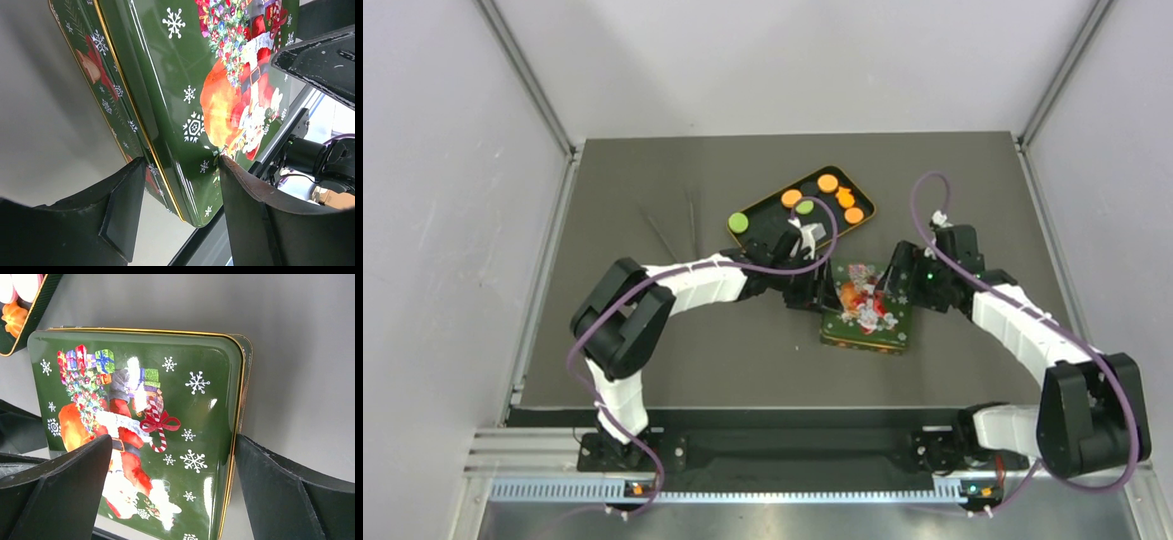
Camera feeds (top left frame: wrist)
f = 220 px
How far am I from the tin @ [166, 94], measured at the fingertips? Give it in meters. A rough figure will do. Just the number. 0.06
